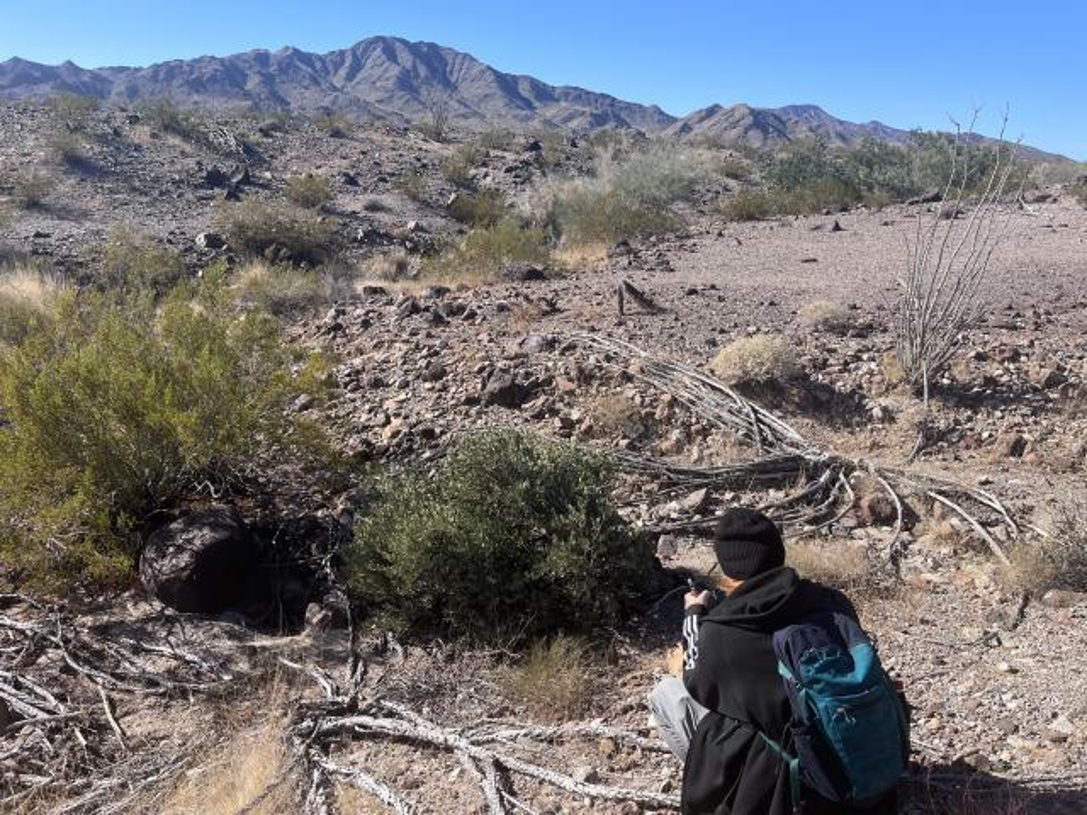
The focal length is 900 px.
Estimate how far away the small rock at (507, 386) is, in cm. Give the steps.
Edges: (481, 392), (528, 392)
Actual size ≈ 36.9 cm
Size in pixels = 528 − 481 = 47 px
Distance = focal length × actual size ÷ size in pixels = 900 × 36.9 ÷ 47 = 706.6 cm
